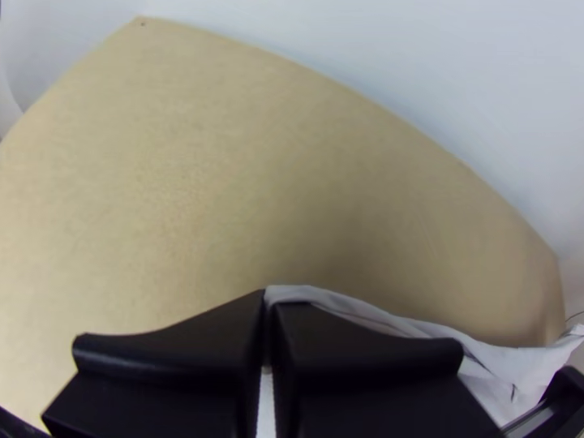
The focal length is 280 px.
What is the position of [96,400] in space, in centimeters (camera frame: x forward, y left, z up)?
(2.9, 3.0, -2.9)

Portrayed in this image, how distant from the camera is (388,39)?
0.31 meters

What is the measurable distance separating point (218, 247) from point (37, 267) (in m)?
0.14

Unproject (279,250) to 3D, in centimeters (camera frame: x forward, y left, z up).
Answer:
(21.7, 1.0, -2.4)

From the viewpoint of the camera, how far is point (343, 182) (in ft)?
0.91

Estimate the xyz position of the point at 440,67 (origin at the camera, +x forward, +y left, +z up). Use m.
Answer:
(0.327, -0.225, 0.221)

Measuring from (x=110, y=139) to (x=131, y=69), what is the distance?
106 millimetres

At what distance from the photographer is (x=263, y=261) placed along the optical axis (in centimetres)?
20.7

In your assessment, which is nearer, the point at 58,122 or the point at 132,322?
the point at 132,322

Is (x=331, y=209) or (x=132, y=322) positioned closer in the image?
(x=132, y=322)

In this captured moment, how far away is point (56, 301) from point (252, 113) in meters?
0.24

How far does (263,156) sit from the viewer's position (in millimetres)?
251

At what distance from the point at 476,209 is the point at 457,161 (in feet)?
0.31

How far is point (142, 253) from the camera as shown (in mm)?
173

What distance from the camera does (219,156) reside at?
233 millimetres

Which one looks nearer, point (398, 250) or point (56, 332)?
point (56, 332)

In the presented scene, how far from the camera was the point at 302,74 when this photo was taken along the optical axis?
1.118 feet

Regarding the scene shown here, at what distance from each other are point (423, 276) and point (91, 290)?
297mm

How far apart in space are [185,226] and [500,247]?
0.48m

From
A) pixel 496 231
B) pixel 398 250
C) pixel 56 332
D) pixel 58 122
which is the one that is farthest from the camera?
pixel 496 231

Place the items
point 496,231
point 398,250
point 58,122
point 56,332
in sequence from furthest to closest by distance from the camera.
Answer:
point 496,231 > point 398,250 > point 58,122 > point 56,332

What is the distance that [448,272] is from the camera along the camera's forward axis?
0.949ft

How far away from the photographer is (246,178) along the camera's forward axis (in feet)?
0.77
